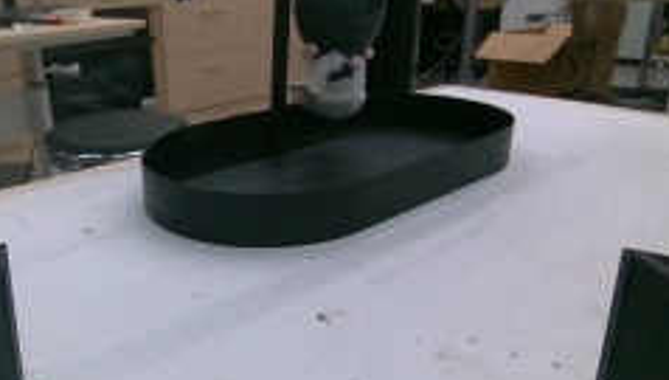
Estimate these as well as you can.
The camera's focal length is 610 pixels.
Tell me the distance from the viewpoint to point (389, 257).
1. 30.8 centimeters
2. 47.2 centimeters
1

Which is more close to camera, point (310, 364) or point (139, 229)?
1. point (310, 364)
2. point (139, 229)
1

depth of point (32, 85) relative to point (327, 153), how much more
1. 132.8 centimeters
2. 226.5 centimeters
1

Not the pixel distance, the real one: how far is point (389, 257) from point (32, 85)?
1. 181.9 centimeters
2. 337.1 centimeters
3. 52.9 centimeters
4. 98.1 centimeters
1

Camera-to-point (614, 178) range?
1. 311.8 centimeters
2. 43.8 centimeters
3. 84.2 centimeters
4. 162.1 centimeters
2

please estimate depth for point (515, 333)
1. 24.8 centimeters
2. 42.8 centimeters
1

